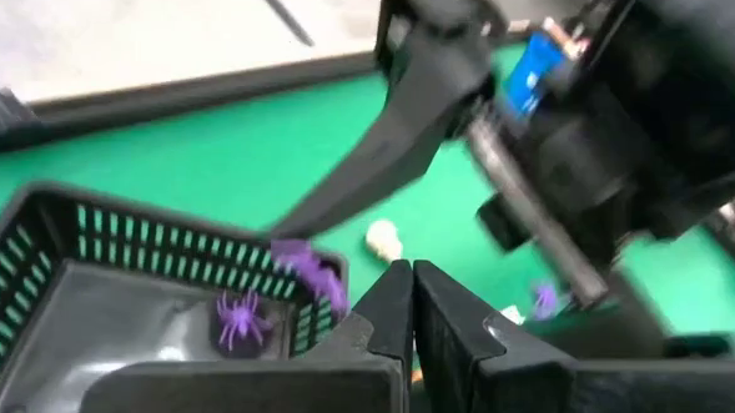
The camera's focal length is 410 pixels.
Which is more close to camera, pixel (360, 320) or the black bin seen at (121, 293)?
pixel (360, 320)
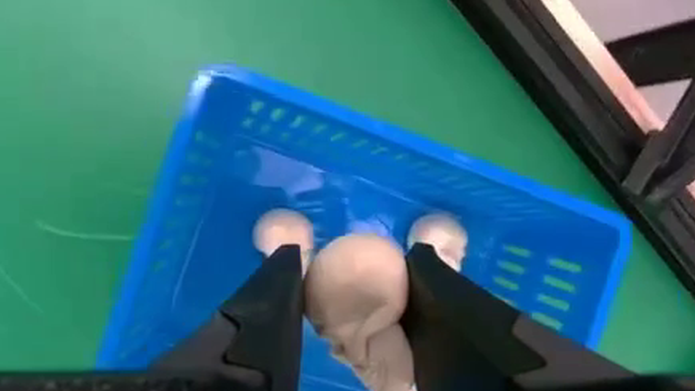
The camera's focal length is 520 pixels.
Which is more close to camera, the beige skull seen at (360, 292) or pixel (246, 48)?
the beige skull seen at (360, 292)
